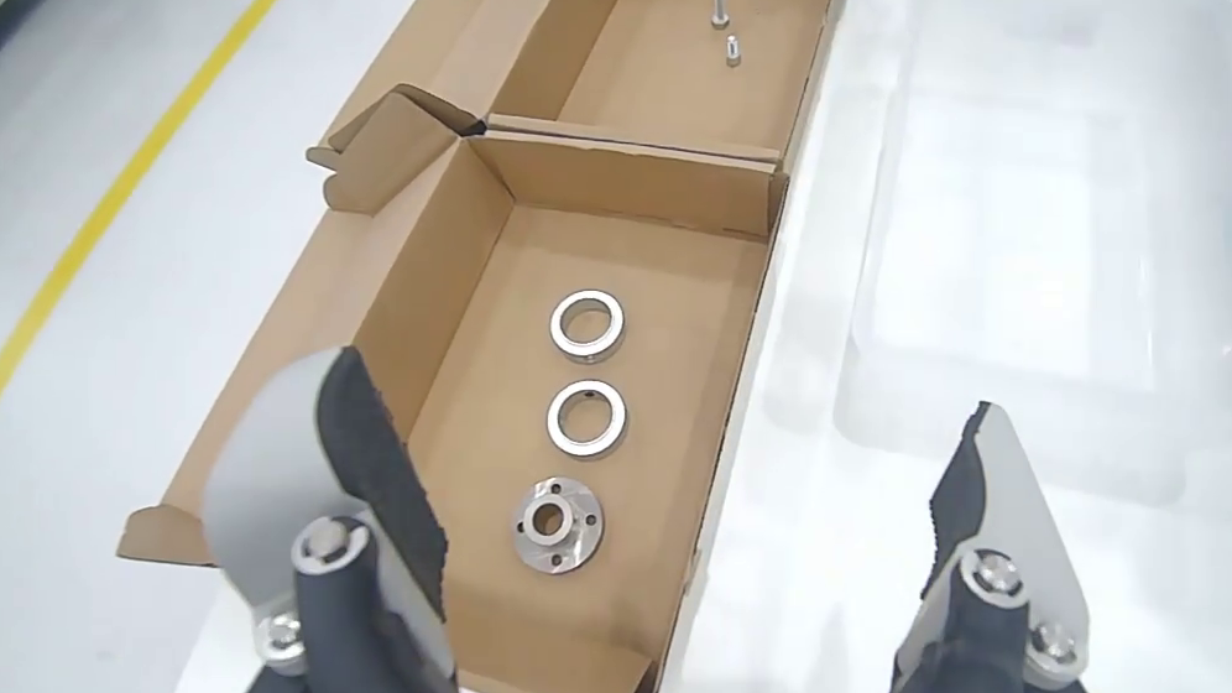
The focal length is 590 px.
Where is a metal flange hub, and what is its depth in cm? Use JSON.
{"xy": [557, 526], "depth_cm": 35.9}
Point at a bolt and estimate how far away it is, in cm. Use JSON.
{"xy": [720, 8], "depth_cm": 50.3}
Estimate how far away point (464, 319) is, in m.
0.43
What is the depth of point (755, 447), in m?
0.36
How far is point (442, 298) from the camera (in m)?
0.41
